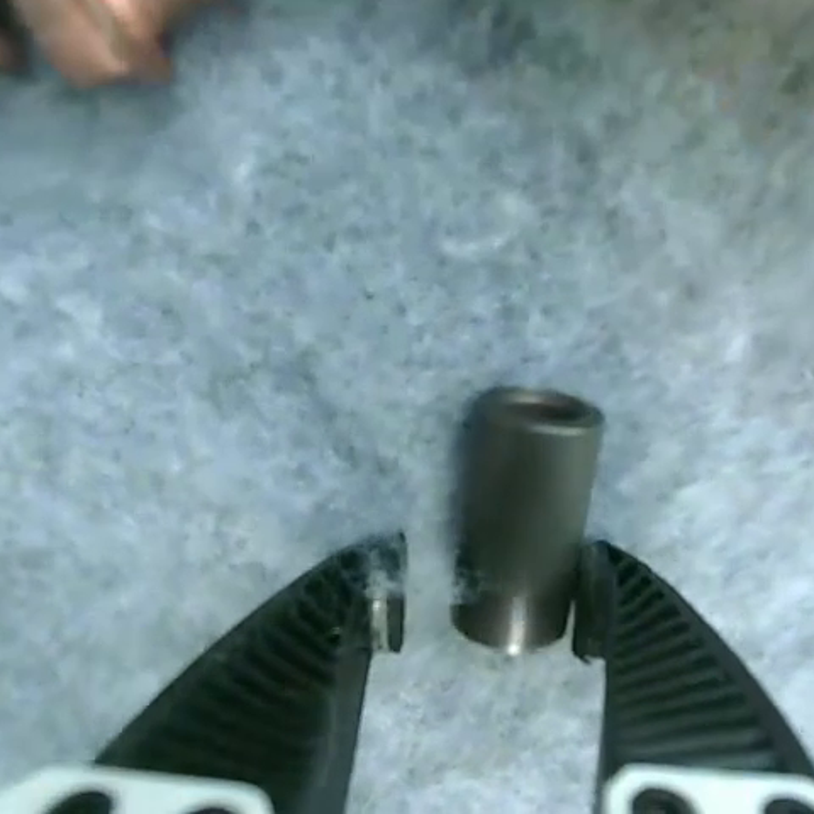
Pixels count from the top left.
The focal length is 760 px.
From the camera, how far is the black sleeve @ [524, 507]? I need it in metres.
0.104 metres

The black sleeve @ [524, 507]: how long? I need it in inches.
1.5 inches

